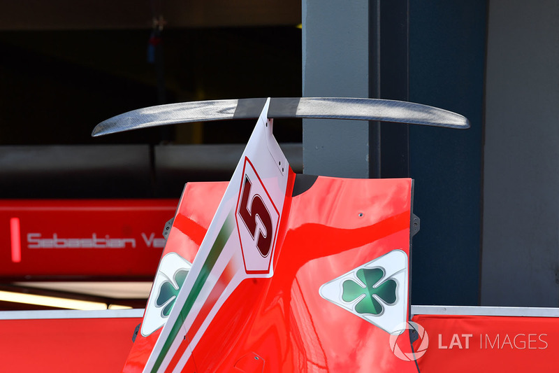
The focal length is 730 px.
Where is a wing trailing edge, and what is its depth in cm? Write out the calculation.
Pixel: (284, 111)
Edge pixels: (94, 128), (463, 117)
Size in the image = √((463 - 94)² + (128 - 117)²) = 369 px
Actual size ≈ 83.0 cm
Distance from the camera = focal length · actual size / size in the image = 730 · 83.0 / 369 = 164.2 cm
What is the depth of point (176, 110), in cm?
170.6
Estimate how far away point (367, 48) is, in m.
2.086
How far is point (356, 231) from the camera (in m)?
1.593
